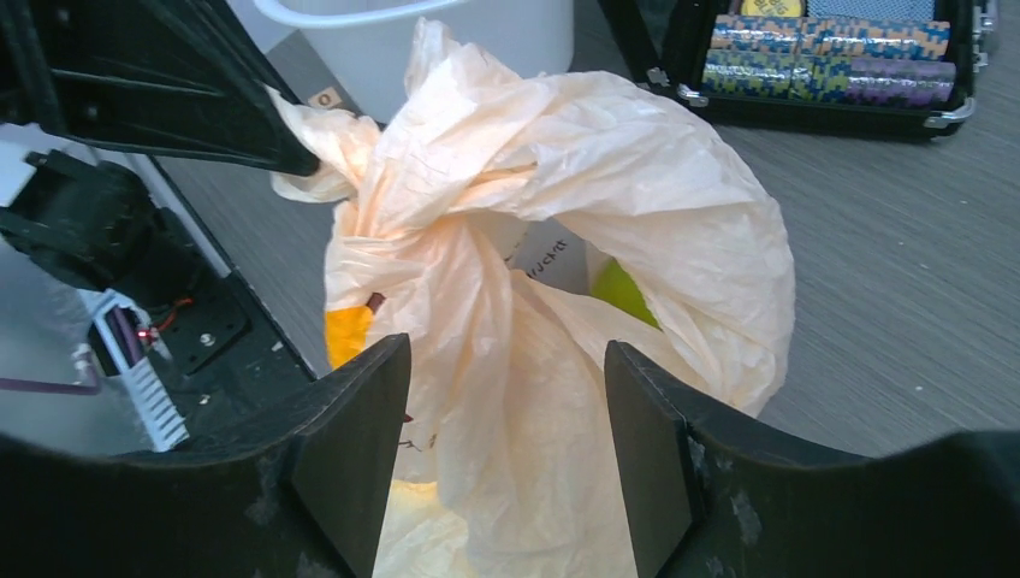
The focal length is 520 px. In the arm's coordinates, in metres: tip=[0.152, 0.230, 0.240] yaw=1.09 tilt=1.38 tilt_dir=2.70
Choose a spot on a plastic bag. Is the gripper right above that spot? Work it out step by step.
Plastic bag: pixel (568, 147)
Going straight down, the gripper lands at: (533, 399)
Offset right in the image ≈ 0.024 m
Offset up in the image ≈ 0.054 m
Image right, in the arm's axes = (cos(yaw), sin(yaw)) = (cos(1.09), sin(1.09)) = (0.462, 0.887)
Image up, in the arm's axes = (-sin(yaw), cos(yaw)) = (-0.887, 0.462)
Move = offset right · image right + offset up · image up = 0.024 · (0.462, 0.887) + 0.054 · (-0.887, 0.462) = (-0.037, 0.046) m
Target = tip + move = (0.152, 0.230) + (-0.037, 0.046) = (0.115, 0.276) m
Length of the move = √((-0.037)² + 0.046²) = 0.059 m
Lined up (within 0.02 m)? 0.059 ≥ 0.02, so no
